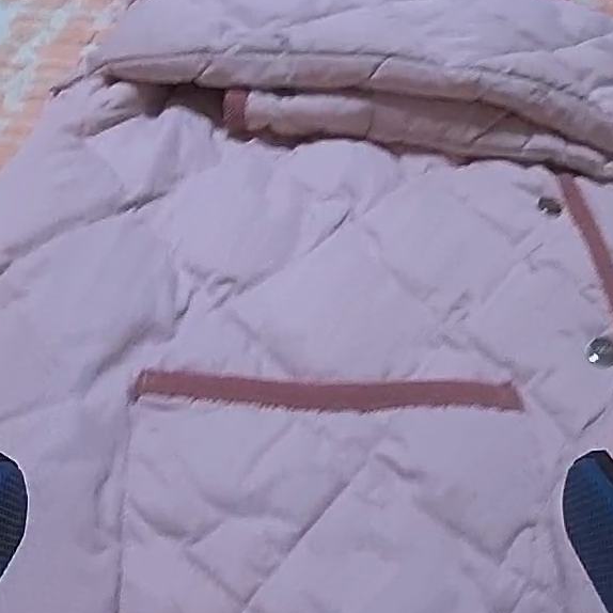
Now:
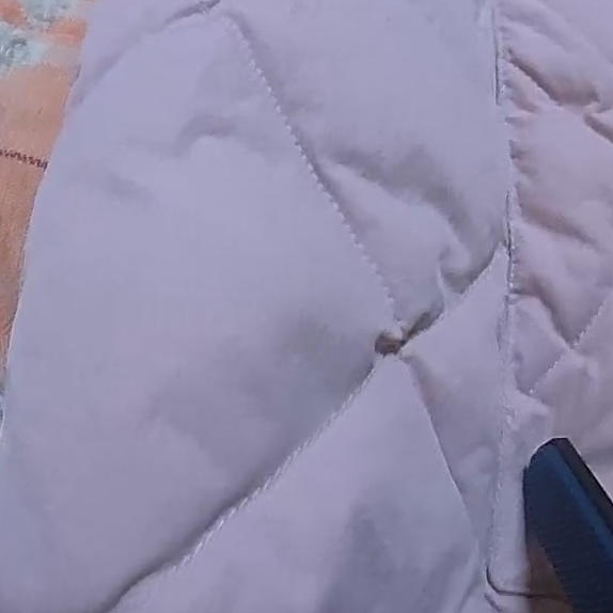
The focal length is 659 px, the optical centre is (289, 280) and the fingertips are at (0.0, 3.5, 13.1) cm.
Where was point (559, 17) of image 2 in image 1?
[169, 461]
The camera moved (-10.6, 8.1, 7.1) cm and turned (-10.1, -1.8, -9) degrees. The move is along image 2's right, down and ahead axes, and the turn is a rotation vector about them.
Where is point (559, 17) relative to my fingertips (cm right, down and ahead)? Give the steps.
Same point in image 1: (169, 461)
Lens distortion: too large to triangulate
Depth ≈ 14.7 cm
Right of the camera ≈ 6.8 cm
Down from the camera ≈ -6.6 cm
From the fingertips = (right, down, depth) − fingertips = (6.8, -6.6, 14.7) − (0.0, 3.5, 13.1) = (6.8, -10.1, 1.6) cm
If I closed now, would that point be between the fingertips? no
